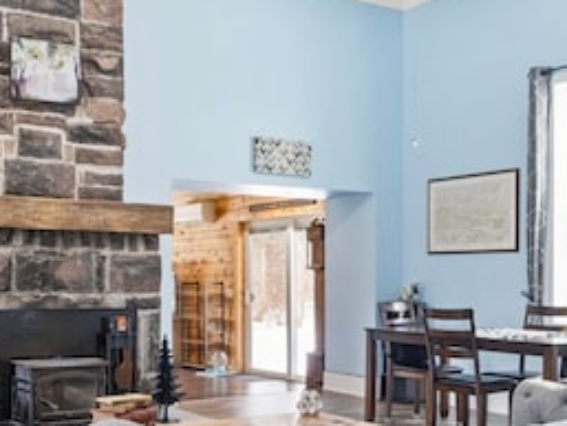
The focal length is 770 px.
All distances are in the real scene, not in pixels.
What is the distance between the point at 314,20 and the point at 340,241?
6.86 ft

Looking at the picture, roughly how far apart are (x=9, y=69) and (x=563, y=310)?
4.18m

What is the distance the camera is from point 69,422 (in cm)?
453

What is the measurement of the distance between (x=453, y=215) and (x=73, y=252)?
367 centimetres

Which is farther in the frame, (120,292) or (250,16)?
(250,16)

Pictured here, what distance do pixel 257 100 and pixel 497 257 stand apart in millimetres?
2410

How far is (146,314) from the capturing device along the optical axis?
5.30 meters

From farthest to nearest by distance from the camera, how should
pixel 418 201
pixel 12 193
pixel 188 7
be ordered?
pixel 418 201 → pixel 188 7 → pixel 12 193

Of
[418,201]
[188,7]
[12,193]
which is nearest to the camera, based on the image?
[12,193]

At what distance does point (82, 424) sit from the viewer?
4.60 metres

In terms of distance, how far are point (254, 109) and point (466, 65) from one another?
74.2 inches

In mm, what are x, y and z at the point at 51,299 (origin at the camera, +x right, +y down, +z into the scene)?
(-1501, 549, 4812)

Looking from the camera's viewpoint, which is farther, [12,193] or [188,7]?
[188,7]

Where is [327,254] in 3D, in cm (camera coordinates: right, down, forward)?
(41, 44, 805)

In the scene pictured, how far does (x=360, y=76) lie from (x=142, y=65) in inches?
92.4

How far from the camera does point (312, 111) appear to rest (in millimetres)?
7306

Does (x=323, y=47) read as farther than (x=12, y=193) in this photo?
Yes

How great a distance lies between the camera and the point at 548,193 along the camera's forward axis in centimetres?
657

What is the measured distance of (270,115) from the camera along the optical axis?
7.00 m

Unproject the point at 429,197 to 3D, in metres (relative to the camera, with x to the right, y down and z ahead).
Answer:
(1.28, -0.11, 7.55)

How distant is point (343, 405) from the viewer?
22.6 feet

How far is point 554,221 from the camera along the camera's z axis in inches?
263

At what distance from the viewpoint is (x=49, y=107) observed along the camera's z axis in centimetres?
509
